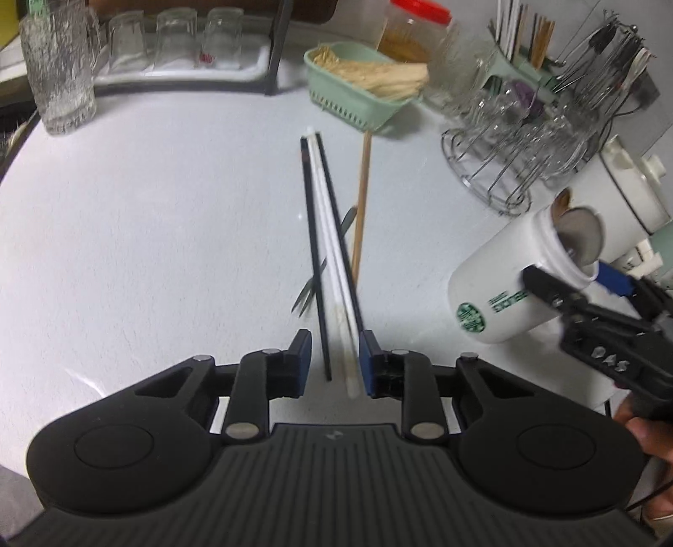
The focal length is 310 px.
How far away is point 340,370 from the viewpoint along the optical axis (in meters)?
0.226

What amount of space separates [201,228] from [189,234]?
1.1cm

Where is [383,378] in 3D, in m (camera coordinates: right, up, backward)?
(0.016, -0.038, -0.103)

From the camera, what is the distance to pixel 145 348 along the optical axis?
0.188 meters

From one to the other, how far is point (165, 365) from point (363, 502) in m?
0.193

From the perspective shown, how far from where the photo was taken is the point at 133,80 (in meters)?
0.282

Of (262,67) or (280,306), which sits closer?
(280,306)

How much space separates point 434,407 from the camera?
0.069 m

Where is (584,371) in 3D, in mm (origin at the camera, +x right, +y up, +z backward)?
(332, -142, -311)

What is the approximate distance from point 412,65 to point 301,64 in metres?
0.181

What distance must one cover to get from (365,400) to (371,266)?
0.114 m

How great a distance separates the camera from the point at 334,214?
11.40 inches

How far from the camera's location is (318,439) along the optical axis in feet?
0.187

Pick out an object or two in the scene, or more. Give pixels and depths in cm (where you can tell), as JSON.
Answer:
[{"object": "wooden chopstick", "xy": [362, 198], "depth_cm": 30.9}, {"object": "small metal fork", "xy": [309, 290], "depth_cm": 24.9}, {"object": "textured glass mug", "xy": [59, 76]}]

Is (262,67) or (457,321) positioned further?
(262,67)

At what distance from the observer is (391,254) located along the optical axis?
291mm

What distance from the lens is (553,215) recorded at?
0.610ft

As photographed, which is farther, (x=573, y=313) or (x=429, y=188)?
(x=429, y=188)
